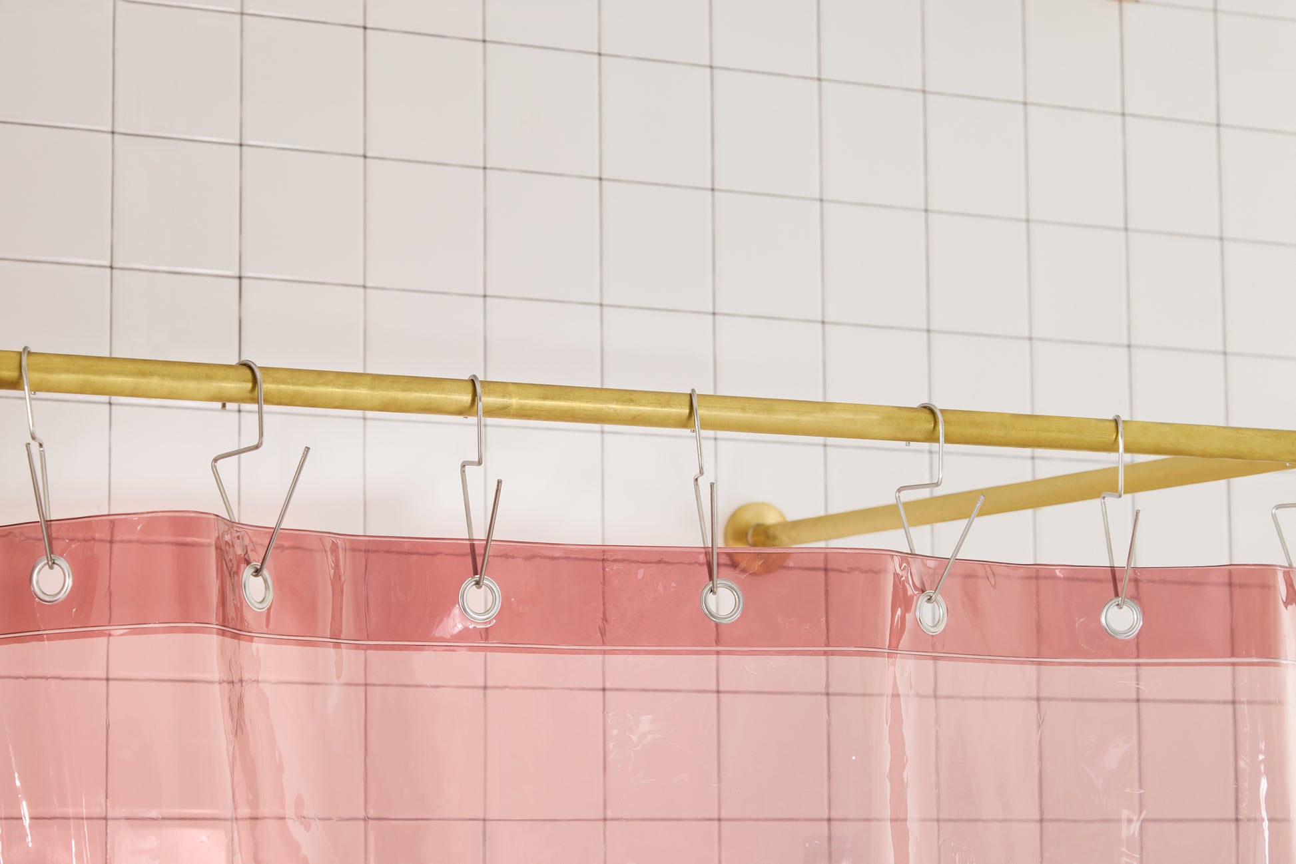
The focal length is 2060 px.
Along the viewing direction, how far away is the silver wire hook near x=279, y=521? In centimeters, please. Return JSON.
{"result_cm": 105.3}
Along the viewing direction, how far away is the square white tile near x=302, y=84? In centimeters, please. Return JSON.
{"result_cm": 157.2}
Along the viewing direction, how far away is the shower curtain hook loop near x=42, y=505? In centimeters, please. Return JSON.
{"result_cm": 101.4}
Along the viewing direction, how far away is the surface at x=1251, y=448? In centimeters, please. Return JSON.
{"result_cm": 120.5}
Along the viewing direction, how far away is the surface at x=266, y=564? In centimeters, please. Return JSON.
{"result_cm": 105.4}
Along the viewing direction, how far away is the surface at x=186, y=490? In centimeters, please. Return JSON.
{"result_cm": 149.3}
